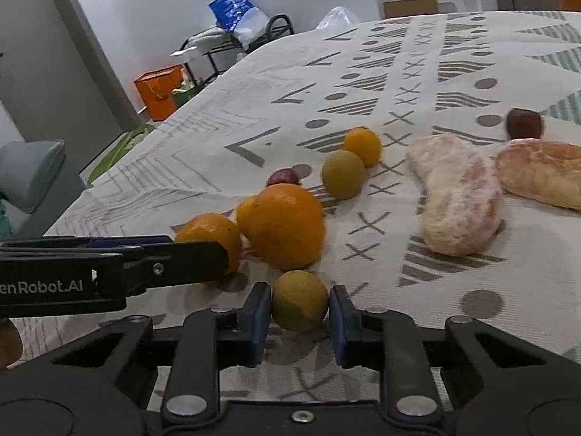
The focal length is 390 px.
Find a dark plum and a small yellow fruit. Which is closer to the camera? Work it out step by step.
Dark plum: at (524, 123), depth ≈ 20.6 cm
Small yellow fruit: at (299, 299), depth ≈ 12.9 cm
Comparison: 12.9 < 20.6
Answer: small yellow fruit
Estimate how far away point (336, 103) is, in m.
0.32
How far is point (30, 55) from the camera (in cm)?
195.7
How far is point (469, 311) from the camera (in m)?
0.15
